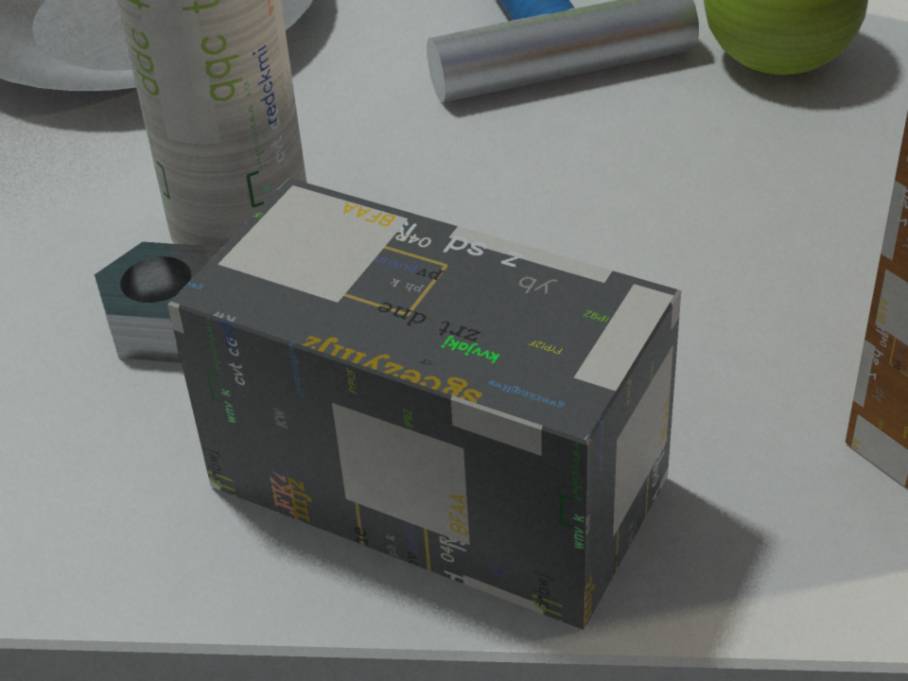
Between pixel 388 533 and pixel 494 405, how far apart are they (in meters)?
0.08

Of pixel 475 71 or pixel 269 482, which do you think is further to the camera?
pixel 475 71

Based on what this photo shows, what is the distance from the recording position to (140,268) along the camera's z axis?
1.716 feet

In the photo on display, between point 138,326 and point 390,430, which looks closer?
point 390,430

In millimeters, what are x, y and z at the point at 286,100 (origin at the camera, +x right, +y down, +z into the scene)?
(-58, -82, 516)

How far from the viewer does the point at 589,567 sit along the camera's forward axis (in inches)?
16.08

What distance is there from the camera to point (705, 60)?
63.4 cm

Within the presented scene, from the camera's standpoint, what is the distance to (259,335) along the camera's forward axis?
1.334 feet

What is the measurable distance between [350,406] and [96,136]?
0.847 feet

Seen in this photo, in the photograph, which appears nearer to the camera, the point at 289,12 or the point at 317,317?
the point at 317,317

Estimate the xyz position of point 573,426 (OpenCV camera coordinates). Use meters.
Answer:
(0.030, 0.021, 0.375)

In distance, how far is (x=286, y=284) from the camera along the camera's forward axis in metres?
0.42

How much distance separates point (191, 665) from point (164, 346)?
12.1 cm

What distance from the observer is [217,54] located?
484 millimetres

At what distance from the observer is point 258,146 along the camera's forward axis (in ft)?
1.68

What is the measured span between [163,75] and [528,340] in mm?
171

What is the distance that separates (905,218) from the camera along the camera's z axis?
0.40 m
